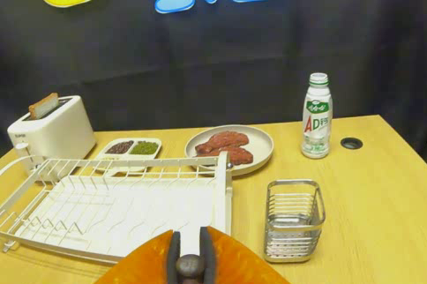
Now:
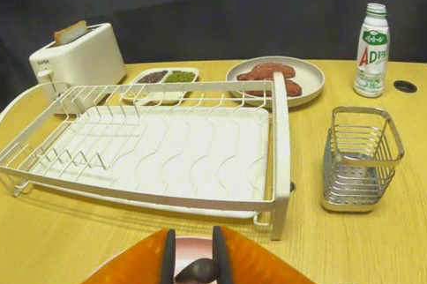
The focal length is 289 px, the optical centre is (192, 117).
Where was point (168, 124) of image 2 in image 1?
[133, 194]
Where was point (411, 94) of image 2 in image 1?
[356, 151]
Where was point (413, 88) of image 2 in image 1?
[359, 144]
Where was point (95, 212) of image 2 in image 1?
[76, 266]
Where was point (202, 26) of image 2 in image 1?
[163, 95]
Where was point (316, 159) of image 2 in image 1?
[261, 219]
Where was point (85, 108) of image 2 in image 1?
[60, 177]
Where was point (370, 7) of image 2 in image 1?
[313, 78]
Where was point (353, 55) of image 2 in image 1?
[300, 120]
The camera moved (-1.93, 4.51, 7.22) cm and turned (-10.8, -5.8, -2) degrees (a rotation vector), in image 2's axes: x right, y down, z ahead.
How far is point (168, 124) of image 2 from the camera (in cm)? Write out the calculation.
Match in image 1: (133, 194)
Lens distortion: too large to triangulate
Estimated depth ≈ 47.1 cm
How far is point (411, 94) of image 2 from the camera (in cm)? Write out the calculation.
Match in image 1: (356, 151)
Lens distortion: too large to triangulate
Estimated depth ≈ 44.3 cm
